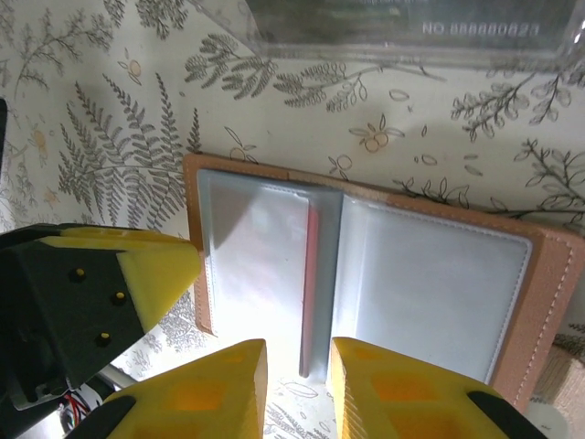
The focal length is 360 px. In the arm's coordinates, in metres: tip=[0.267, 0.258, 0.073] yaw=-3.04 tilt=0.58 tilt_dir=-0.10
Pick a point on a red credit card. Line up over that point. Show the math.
Red credit card: pixel (311, 275)
Spot straight below the gripper: (369, 277)
Gap right in the picture ≈ -0.026 m
Gap up in the picture ≈ -0.006 m
Picture right, in the arm's axes = (cos(yaw), sin(yaw)) = (cos(-3.04), sin(-3.04)) = (-0.995, -0.101)
Picture up, in the arm's axes = (-sin(yaw), cos(yaw)) = (0.101, -0.995)
Move = gap right × picture right + gap up × picture up = -0.026 × (-0.995, -0.101) + (-0.006) × (0.101, -0.995) = (0.025, 0.009) m
New position = tip + move = (0.267, 0.258) + (0.025, 0.009) = (0.292, 0.267) m
Distance to move = √(0.025² + 0.009²) = 0.027 m
Lined up before moving (within 0.02 m)? 0.027 ≥ 0.02, so no
